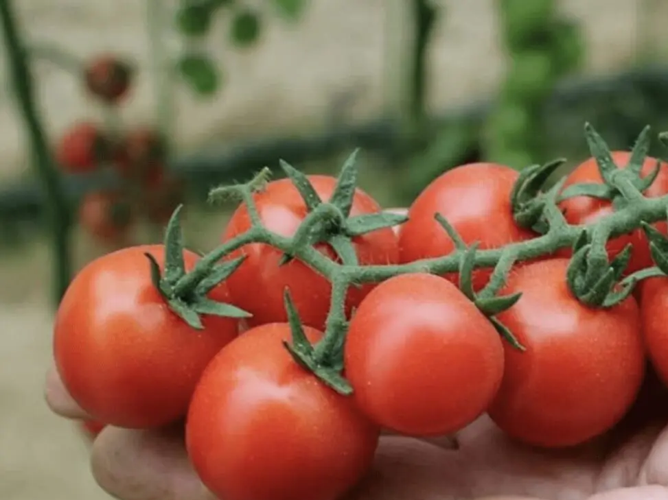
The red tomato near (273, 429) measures 34 mm across.
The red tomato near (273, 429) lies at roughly 301 mm from the camera.
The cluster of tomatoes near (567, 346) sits 312 mm from the camera.
